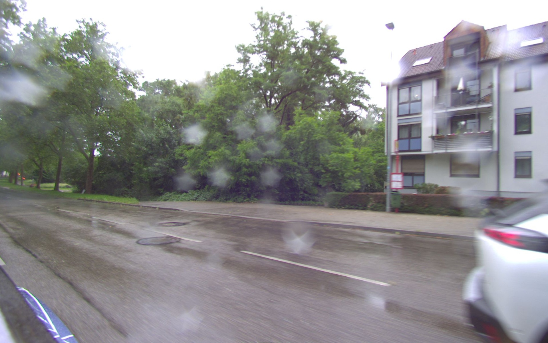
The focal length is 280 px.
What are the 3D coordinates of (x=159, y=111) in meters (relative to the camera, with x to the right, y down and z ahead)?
(-11.50, -5.92, 29.64)

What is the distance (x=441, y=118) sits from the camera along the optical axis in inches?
819

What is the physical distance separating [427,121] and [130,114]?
29.7 metres

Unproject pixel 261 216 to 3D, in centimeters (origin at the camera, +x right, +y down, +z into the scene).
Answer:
(-37, 203, 1303)

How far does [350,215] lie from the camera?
507 inches

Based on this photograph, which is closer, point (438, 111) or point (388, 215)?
point (388, 215)

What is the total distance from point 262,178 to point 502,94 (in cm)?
1654

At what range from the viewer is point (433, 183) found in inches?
829

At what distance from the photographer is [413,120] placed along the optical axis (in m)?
21.2

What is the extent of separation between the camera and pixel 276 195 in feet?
71.1

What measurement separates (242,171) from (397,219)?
419 inches

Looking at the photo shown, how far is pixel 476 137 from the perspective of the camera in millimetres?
18193

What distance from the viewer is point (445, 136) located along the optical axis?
19331mm

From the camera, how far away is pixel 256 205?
722 inches

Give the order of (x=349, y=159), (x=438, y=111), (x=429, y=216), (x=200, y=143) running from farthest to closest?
(x=200, y=143) → (x=438, y=111) → (x=349, y=159) → (x=429, y=216)

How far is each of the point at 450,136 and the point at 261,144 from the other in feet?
41.4

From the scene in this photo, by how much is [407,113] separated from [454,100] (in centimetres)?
307

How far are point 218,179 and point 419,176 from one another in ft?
49.8

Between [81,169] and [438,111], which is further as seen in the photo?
[81,169]

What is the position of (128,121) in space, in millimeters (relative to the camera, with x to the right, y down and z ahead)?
(-15584, -5280, 31338)

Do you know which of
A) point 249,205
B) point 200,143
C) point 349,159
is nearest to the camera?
point 349,159

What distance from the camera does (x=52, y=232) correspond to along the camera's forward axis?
8385 mm

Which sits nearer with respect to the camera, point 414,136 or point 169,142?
point 414,136
